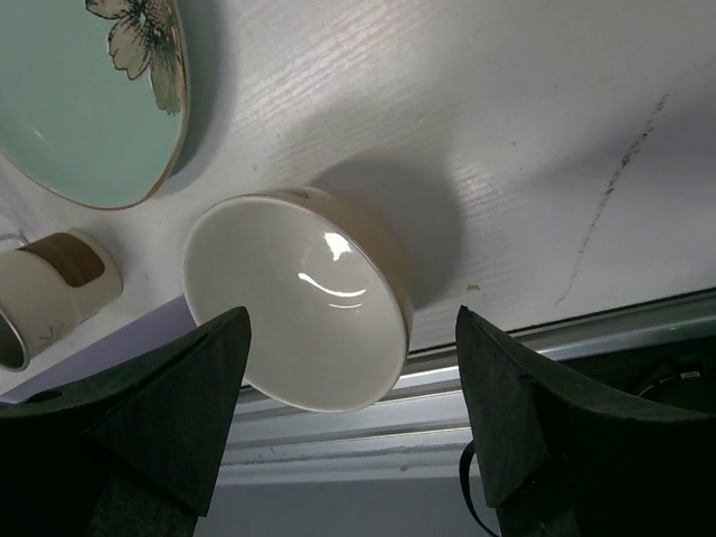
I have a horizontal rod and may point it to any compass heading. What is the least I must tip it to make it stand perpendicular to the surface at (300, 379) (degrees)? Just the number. 10
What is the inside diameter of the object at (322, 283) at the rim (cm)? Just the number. 11
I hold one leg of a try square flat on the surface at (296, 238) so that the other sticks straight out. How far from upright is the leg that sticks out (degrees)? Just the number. 1
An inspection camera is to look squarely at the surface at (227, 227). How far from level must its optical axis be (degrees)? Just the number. 20
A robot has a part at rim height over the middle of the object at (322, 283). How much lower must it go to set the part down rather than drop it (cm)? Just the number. 6
